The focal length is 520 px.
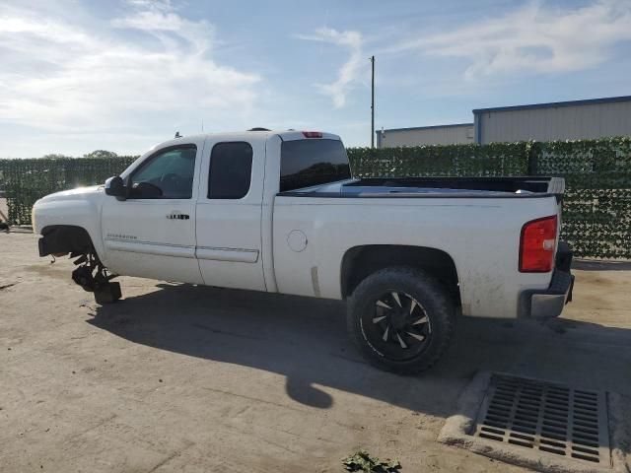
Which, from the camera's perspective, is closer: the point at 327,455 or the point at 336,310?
the point at 327,455

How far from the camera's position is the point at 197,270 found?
518 cm

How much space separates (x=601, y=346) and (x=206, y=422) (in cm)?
358

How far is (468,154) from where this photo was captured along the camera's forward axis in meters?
9.41

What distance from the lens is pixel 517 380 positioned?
4.08 m

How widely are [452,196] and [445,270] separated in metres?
0.73

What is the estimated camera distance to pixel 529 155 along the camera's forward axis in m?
8.95

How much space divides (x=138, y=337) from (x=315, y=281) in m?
2.01

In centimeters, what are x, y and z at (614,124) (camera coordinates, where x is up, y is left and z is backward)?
(563, -1505, -2612)

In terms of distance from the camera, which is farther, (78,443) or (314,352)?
(314,352)

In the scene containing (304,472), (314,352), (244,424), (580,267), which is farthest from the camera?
(580,267)

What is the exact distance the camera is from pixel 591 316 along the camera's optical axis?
5.60m

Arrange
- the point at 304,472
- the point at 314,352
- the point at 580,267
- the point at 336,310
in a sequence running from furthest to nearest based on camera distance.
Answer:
the point at 580,267
the point at 336,310
the point at 314,352
the point at 304,472

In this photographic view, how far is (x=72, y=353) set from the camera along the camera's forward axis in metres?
4.79

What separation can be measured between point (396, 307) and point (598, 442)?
5.28ft

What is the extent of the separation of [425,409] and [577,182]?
6.51 metres

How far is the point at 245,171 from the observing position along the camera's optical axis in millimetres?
4941

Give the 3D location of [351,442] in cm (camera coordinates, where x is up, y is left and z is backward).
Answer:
(-128, -22, -321)

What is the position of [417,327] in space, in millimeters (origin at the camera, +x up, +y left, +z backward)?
(-720, -805, -4098)

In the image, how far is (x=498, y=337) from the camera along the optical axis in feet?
16.6

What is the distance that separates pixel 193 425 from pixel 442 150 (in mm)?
7493

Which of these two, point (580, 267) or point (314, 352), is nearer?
point (314, 352)

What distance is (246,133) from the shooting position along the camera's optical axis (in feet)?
16.7
